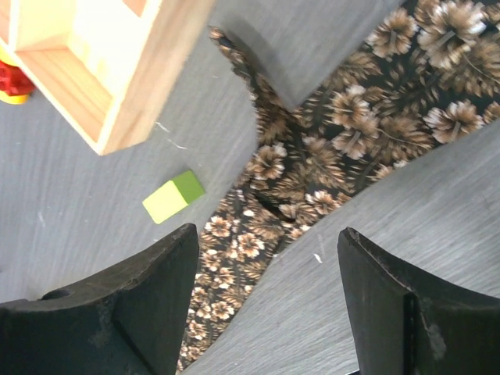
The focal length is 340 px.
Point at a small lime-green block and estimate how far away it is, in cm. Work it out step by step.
Location: (173, 195)
Opposite edges: (165, 184), (181, 209)
Apparent size = √((181 - 165)² + (209 - 184)²) = 30 px
Physical size ≈ 2.5 cm
Distance = focal length · physical size / apparent size = 340 · 2.5 / 30 = 28.3 cm
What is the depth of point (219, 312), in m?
0.338
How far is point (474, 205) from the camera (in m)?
0.193
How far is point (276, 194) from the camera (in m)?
0.231
